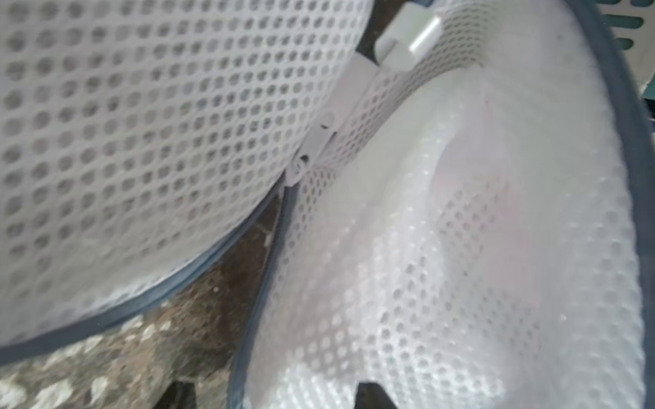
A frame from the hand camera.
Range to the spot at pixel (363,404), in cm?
Around 9.5 centimetres.
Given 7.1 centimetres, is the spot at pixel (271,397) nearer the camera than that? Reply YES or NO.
NO
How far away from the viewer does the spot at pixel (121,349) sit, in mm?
Close to 113 millimetres.
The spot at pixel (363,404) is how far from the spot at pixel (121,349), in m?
Just about 0.076 metres.
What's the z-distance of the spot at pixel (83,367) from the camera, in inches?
It's about 4.1 inches away.
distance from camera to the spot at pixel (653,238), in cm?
I'd say 9.4 centimetres.
